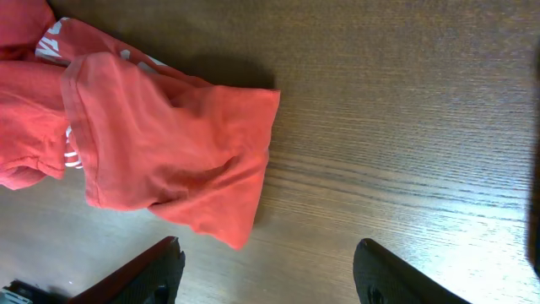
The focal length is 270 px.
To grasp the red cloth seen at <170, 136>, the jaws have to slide left.
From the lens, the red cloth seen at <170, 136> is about 8.5 inches away.
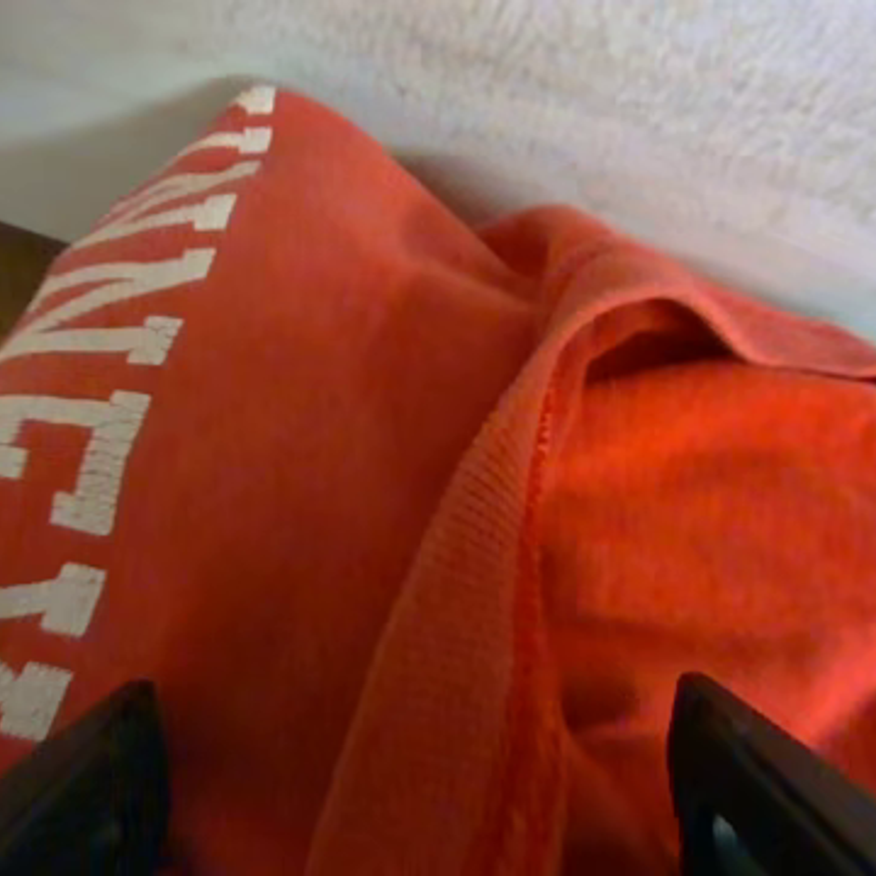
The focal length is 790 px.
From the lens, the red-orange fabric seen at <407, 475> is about 4.5 inches away.
